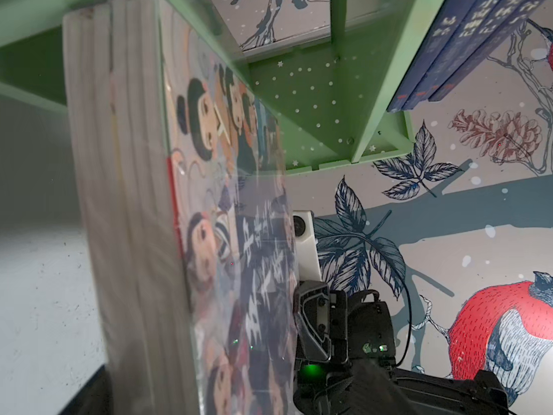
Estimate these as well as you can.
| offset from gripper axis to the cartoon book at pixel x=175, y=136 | left: 14 mm; up: 60 mm |
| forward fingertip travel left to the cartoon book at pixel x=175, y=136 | 18 mm |
